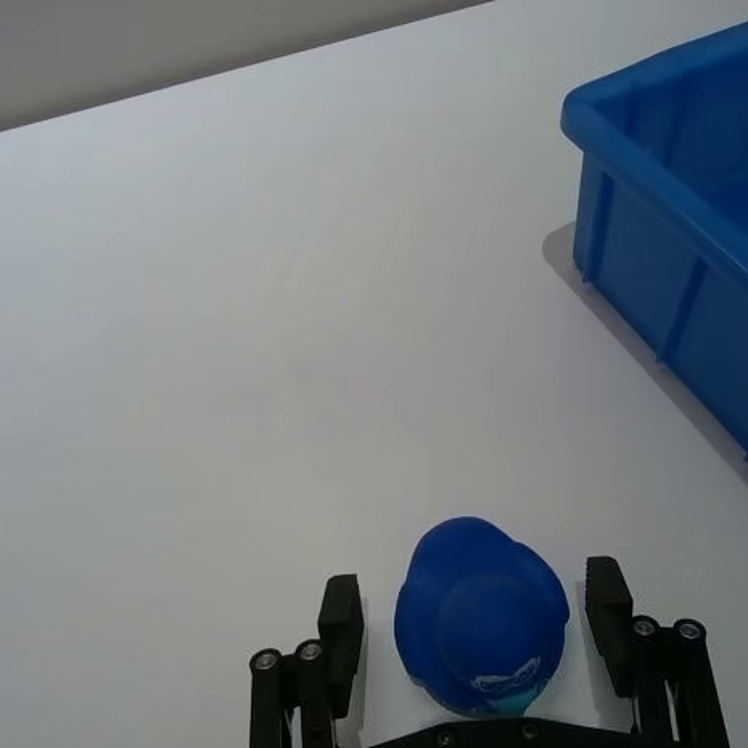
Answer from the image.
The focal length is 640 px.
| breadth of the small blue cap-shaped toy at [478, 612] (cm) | 4.6 |
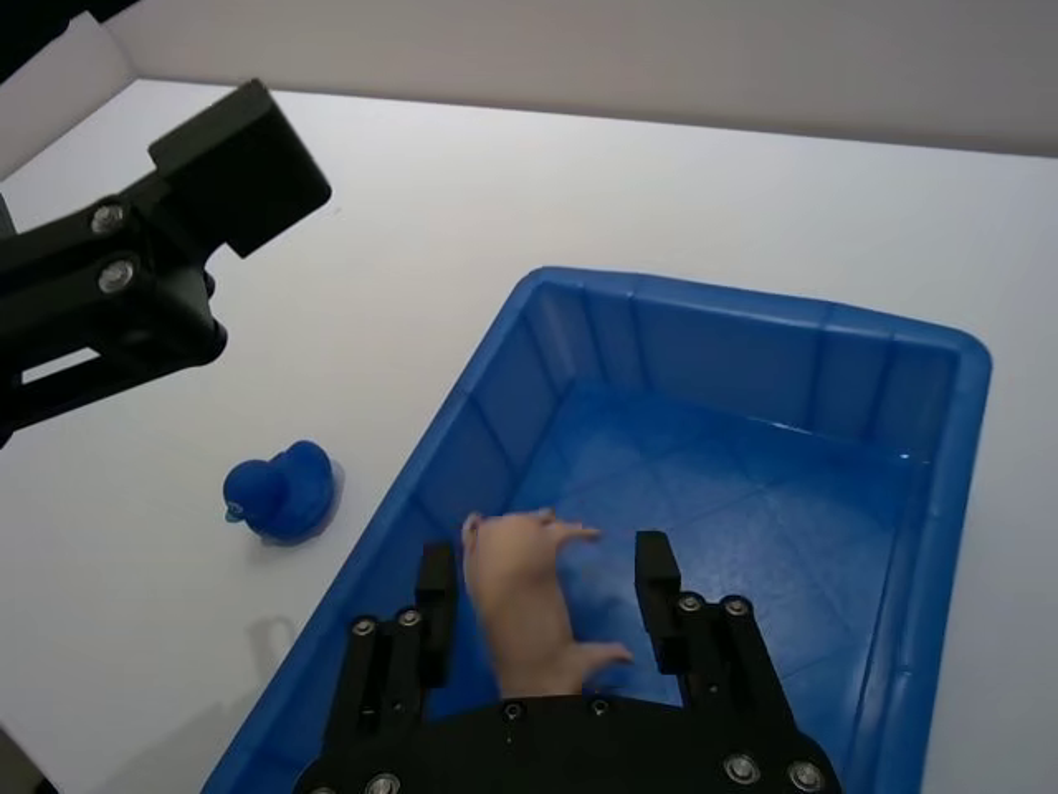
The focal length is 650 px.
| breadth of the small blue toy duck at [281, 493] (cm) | 5.4 |
